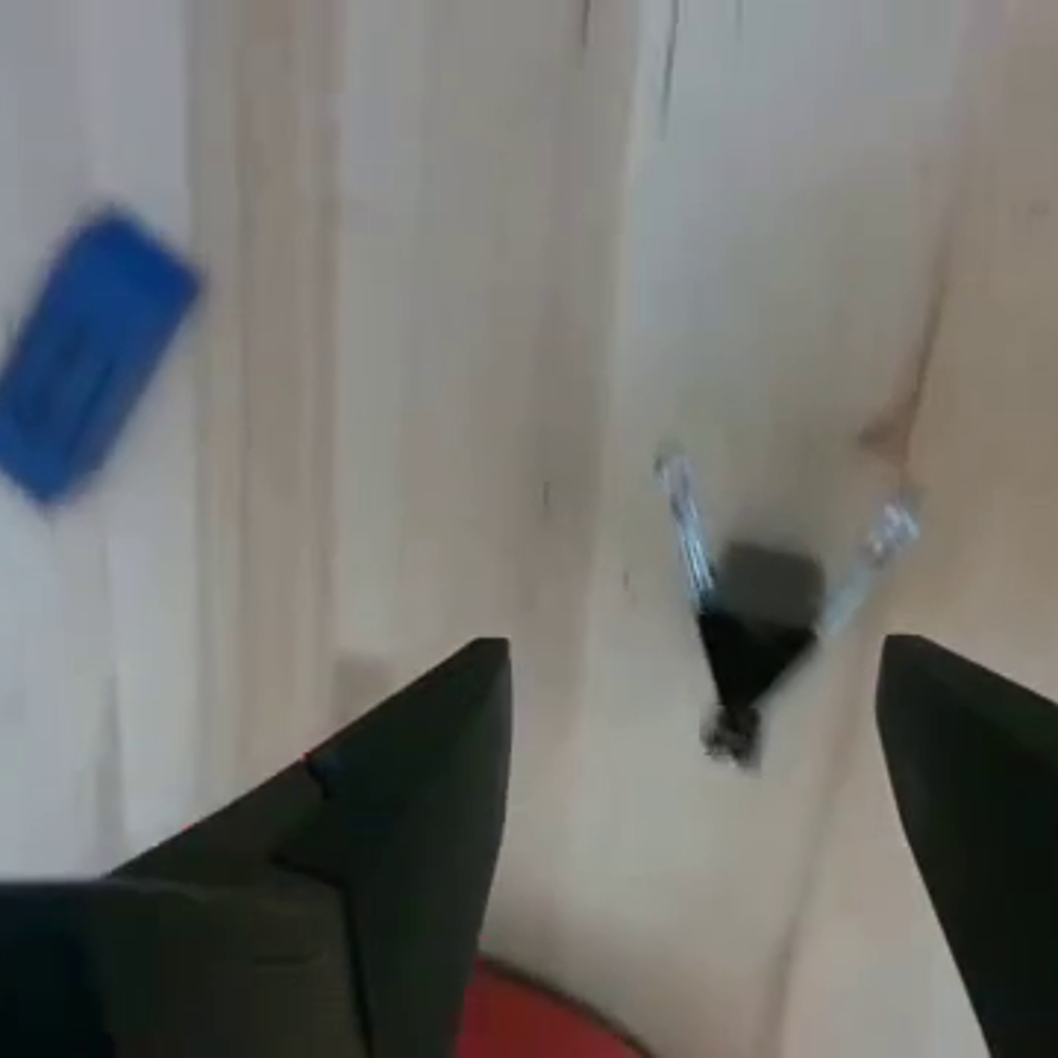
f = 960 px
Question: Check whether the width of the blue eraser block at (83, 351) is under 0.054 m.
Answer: yes

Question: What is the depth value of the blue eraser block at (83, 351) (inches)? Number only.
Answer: 6.0

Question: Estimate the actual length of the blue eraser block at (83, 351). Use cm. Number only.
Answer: 5.0

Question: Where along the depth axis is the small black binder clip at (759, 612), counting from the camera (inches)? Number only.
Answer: 5.8

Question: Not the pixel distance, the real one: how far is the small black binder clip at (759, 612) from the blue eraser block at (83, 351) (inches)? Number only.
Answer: 4.5

